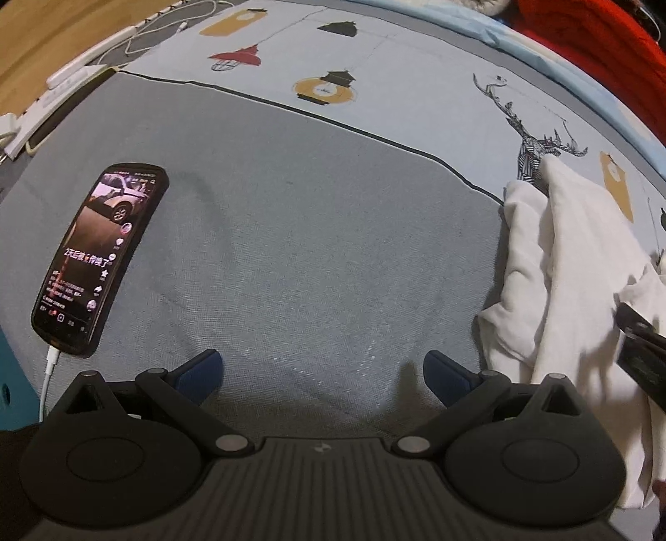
- So how far is the spot at x=339, y=351 from the bed at pixel x=316, y=232, in centimeters? Answer "not visible" if you can't see it.
- The vector from the spot at x=339, y=351 to the bed at pixel x=316, y=232 has a length of 8.1 centimetres.
